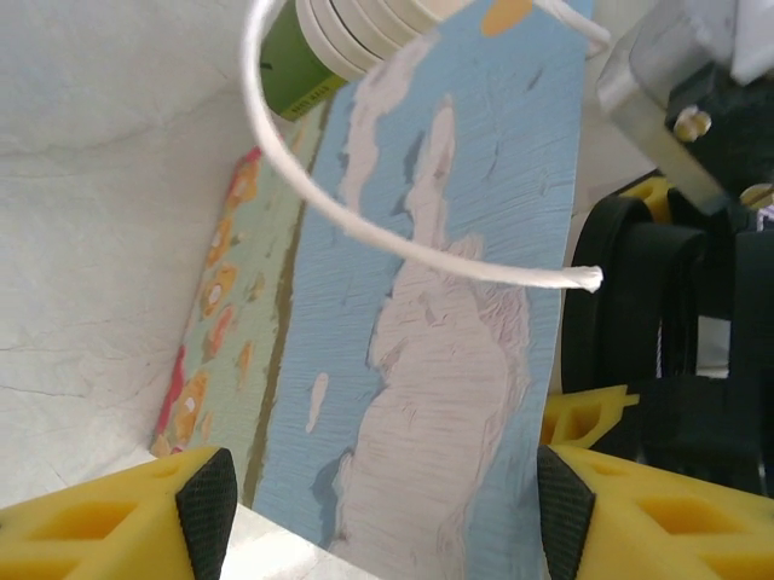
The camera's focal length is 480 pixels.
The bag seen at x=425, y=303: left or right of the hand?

Looks like right.

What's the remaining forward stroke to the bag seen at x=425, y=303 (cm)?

4.7 cm.

